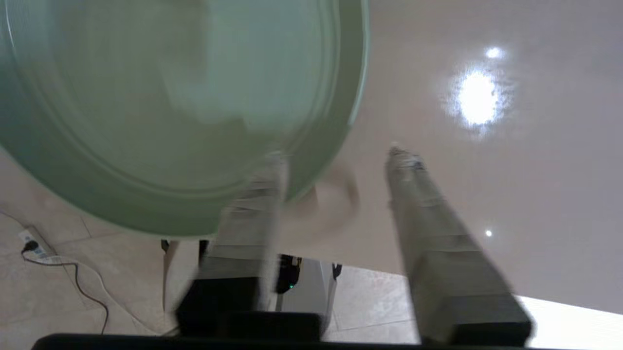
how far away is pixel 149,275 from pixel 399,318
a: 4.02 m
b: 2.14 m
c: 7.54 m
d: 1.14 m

d

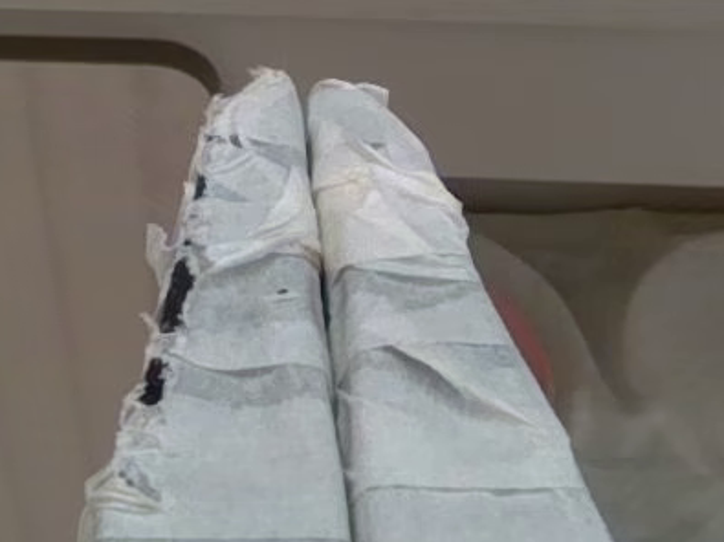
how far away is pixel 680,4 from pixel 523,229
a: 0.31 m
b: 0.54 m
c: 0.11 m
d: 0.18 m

b

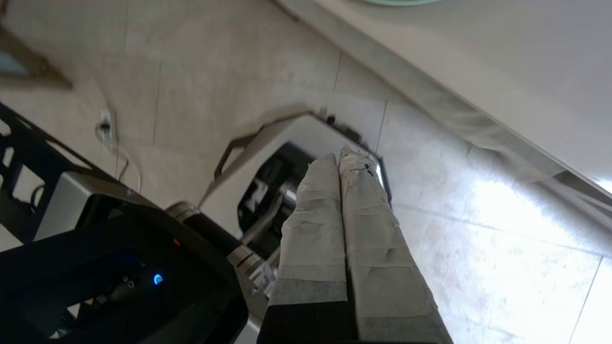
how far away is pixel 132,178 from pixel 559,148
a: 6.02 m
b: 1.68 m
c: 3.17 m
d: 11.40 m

b

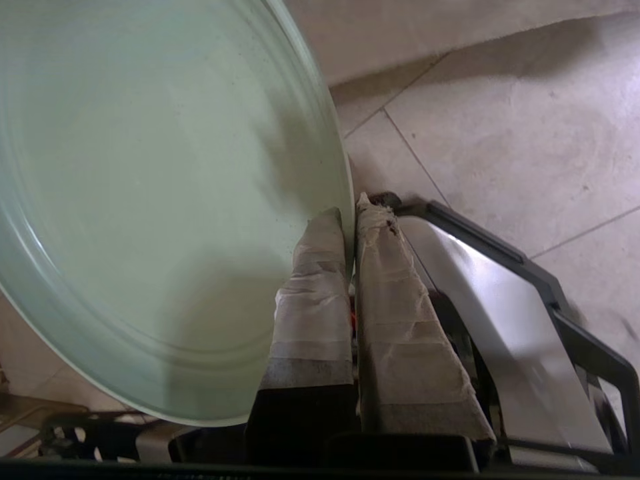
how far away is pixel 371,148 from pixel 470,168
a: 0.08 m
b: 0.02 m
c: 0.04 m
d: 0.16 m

d

